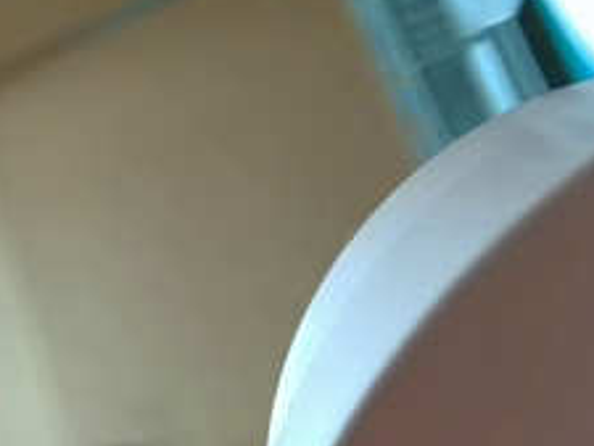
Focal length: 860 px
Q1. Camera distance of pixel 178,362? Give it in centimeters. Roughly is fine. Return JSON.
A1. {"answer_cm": 135}

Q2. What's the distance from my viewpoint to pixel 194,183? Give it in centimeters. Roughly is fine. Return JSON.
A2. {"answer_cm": 133}

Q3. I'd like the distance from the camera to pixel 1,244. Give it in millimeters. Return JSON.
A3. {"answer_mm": 1359}

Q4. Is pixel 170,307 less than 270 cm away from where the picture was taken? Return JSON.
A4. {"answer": true}

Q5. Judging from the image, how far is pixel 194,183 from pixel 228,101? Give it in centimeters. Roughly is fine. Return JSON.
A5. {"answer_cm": 14}

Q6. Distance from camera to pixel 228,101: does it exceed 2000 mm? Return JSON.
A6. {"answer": false}

